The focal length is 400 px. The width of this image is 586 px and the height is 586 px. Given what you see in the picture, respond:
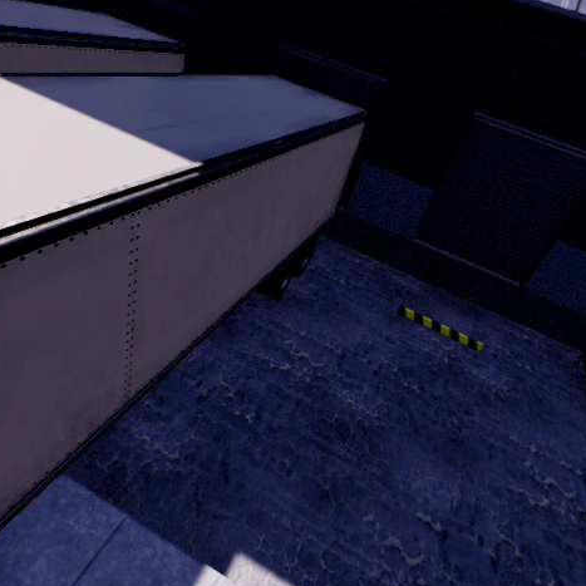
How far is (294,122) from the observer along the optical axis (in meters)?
6.42

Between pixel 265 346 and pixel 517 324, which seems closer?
pixel 265 346

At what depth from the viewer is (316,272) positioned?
10.7 metres

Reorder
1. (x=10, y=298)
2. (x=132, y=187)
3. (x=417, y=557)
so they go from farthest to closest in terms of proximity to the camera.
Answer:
(x=417, y=557) → (x=132, y=187) → (x=10, y=298)

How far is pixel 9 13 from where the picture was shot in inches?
293

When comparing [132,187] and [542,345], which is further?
[542,345]

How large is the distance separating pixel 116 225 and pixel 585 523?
839cm

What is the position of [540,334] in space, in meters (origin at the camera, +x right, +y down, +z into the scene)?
(6.93, 1.14, 10.98)

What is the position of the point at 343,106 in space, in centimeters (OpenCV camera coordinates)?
(116, -427, 896)

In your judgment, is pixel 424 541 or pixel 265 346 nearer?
pixel 424 541

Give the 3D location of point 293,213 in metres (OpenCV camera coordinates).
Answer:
(0.02, -1.47, 7.35)

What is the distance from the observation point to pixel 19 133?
345 centimetres

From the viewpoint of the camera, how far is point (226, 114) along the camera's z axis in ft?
18.7

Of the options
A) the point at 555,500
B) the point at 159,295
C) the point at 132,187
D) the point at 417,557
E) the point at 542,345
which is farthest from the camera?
the point at 542,345

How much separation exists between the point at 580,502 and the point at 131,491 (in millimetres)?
7378

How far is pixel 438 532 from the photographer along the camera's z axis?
5958 millimetres

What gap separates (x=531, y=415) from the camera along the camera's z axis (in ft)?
27.4

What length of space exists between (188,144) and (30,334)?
2441mm

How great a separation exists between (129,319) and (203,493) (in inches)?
118

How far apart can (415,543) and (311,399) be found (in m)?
2.66

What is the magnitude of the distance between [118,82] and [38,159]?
10.2ft

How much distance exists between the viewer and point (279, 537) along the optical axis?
5419 mm

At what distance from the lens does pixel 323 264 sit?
11100mm
